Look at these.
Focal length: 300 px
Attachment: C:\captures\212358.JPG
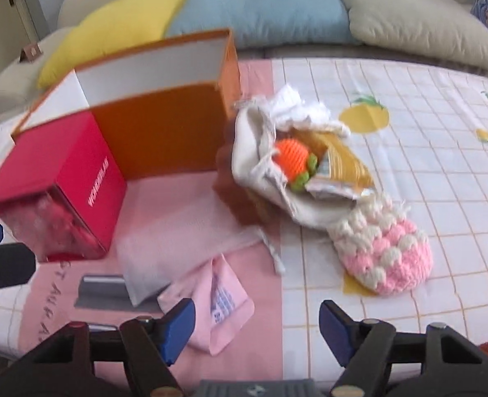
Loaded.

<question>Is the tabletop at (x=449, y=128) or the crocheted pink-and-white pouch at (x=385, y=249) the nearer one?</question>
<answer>crocheted pink-and-white pouch</answer>
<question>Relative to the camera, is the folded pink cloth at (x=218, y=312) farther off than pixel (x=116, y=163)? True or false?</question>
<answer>false</answer>
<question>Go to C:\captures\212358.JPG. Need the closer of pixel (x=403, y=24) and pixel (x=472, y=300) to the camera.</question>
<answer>pixel (x=472, y=300)</answer>
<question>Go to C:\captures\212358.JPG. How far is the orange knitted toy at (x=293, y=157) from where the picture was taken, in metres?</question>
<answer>0.279</answer>
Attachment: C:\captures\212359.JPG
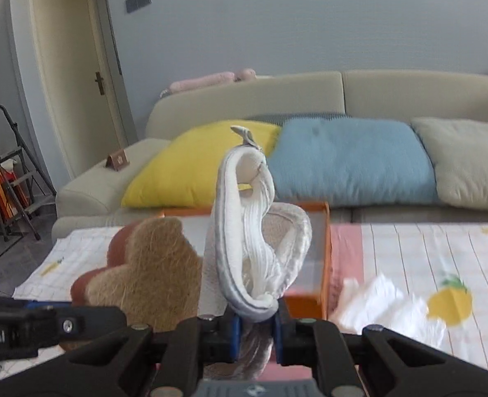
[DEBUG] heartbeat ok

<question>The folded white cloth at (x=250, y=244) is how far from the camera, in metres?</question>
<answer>0.128</answer>
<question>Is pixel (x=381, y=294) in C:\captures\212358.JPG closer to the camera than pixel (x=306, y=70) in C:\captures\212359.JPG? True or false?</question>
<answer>true</answer>
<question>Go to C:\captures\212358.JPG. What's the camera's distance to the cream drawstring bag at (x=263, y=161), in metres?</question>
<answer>0.250</answer>
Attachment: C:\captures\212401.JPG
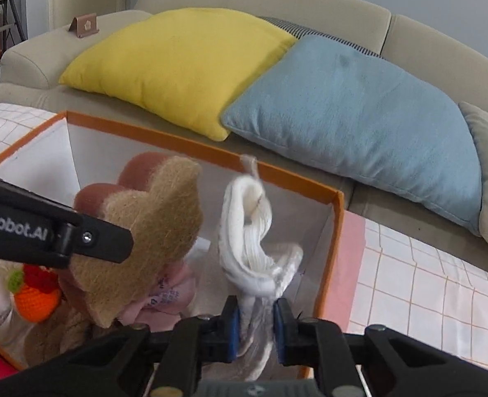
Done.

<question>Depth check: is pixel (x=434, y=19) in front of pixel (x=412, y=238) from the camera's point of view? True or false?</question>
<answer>false</answer>
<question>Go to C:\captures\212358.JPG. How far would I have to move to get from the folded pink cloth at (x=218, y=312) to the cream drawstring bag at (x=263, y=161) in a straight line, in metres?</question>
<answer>0.128</answer>
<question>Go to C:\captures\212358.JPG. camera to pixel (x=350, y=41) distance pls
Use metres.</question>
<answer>0.597</answer>
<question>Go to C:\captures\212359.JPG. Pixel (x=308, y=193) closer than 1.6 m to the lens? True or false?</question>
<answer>true</answer>
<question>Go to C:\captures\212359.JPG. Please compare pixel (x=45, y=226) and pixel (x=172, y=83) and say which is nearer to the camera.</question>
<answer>pixel (x=172, y=83)</answer>
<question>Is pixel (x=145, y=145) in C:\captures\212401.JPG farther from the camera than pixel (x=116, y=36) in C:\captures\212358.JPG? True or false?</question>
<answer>false</answer>
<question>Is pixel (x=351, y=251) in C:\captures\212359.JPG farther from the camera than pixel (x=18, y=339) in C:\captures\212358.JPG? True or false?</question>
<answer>true</answer>
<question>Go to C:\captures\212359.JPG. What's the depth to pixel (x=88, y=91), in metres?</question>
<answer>2.615</answer>
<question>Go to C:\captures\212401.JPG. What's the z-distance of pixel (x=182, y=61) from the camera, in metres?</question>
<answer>0.471</answer>
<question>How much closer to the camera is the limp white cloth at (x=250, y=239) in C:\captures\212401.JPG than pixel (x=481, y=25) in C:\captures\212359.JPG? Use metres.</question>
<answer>0.841</answer>
